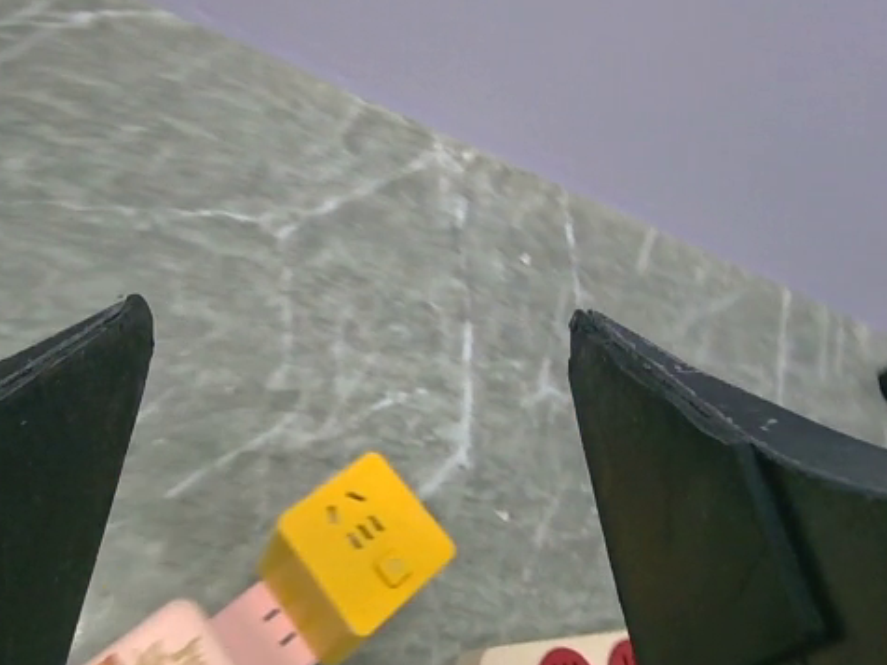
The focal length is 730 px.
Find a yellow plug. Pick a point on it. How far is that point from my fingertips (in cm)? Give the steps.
Where the fingertips would meet: at (357, 322), depth ≈ 14.9 cm
Yellow plug: at (358, 546), depth ≈ 30.7 cm
Ahead = object depth − fingertip depth = 30.7 − 14.9 = 15.8 cm
Right of the fingertips ≈ -0.6 cm
Down from the fingertips ≈ 11.4 cm
Distance = √(ahead² + right² + down²) = √(15.8² + (-0.6)² + 11.4²) = 19.5 cm
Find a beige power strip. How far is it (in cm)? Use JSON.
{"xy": [606, 651], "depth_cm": 38.7}
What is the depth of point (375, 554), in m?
0.31
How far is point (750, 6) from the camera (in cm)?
47.4
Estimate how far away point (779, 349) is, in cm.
62.3
